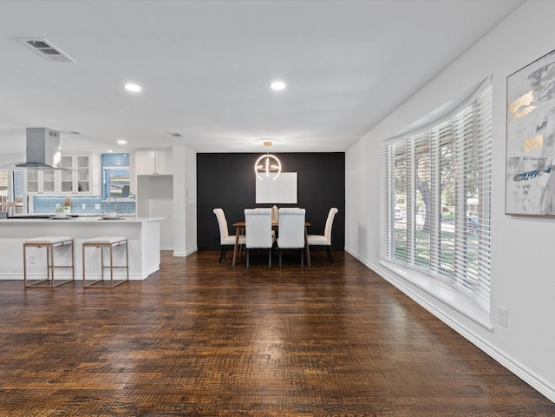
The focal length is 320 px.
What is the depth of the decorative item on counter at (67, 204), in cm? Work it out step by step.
Opposite edges: (68, 196), (66, 215)
Actual span ~ 30.4 cm
Span in pixels = sqrt((68 - 66)**2 + (215 - 196)**2) = 19 px
Depth = focal length * actual span / span in pixels = 320 * 30.4 / 19 = 512.0 cm
